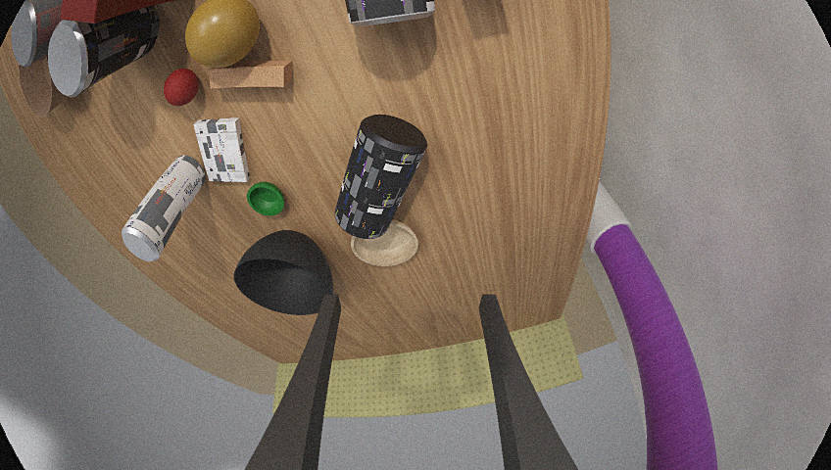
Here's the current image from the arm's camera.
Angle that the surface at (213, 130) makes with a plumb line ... 90°
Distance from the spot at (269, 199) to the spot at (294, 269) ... 14.7 cm
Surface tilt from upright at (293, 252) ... 11°
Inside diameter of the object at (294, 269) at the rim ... 14.3 cm
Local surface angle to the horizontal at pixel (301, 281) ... 60°
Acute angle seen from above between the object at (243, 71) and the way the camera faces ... 74°
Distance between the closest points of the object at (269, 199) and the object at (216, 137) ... 0.8 cm
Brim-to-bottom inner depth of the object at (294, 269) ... 7.2 cm
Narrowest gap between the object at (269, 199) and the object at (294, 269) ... 2.8 cm
